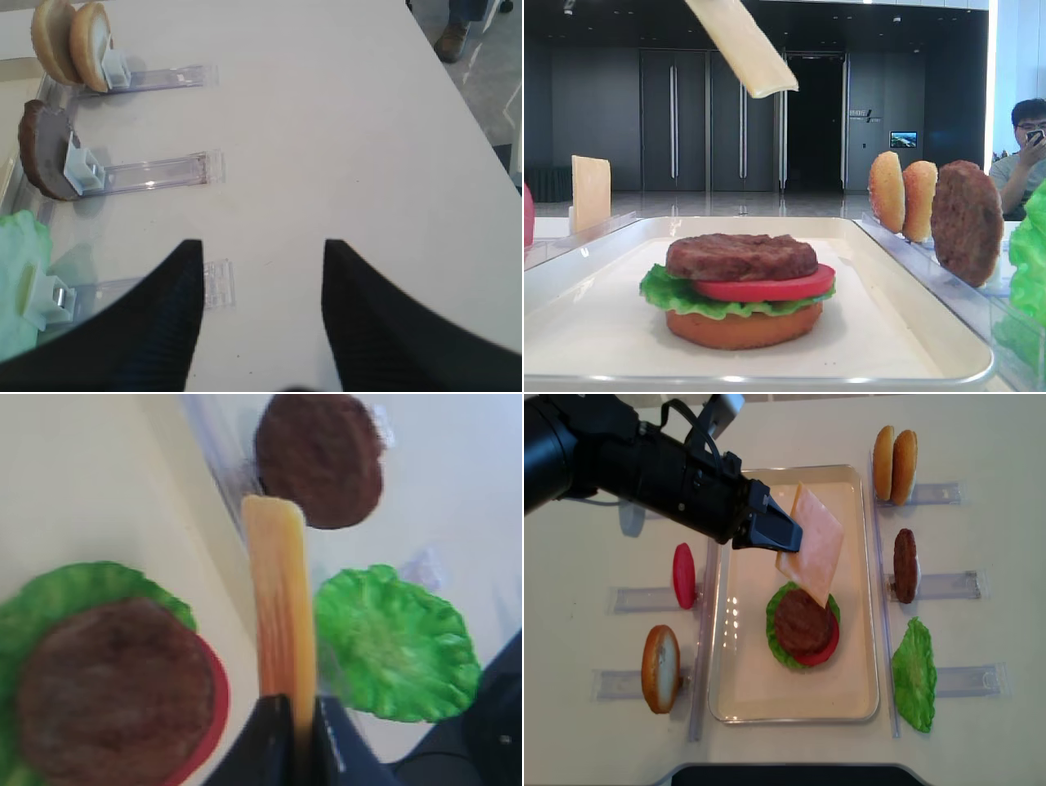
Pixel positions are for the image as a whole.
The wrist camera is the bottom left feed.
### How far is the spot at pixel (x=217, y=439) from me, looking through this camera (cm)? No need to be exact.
34 centimeters

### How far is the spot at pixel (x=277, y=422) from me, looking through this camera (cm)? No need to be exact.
32 centimeters

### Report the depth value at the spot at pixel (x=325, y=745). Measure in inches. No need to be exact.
4 inches

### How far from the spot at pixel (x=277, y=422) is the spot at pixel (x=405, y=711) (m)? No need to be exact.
0.20 meters

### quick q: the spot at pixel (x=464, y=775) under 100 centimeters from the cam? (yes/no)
Yes

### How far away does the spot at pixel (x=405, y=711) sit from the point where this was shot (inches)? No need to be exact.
15 inches

